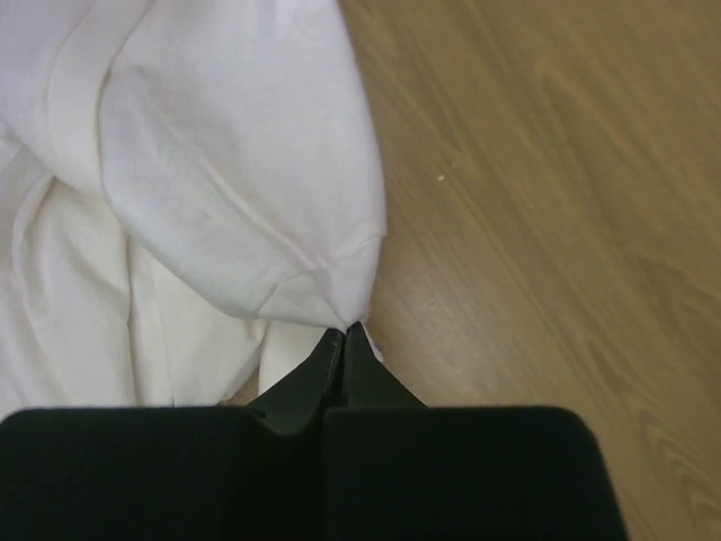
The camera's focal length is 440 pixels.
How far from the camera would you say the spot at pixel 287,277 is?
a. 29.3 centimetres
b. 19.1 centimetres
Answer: b.
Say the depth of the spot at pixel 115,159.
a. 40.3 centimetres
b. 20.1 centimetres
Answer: b.
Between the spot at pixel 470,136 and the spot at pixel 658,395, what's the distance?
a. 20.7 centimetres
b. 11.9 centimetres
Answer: a.
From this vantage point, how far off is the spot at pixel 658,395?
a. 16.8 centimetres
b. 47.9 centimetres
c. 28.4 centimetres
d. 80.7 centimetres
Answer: c.
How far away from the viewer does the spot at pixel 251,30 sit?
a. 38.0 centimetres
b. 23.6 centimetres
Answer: b.
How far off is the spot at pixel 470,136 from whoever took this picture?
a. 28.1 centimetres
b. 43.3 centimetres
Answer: a.
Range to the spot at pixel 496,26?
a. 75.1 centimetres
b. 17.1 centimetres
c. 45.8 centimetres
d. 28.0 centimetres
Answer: d.
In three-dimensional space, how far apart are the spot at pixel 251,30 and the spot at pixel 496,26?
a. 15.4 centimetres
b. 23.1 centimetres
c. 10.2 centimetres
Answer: a.
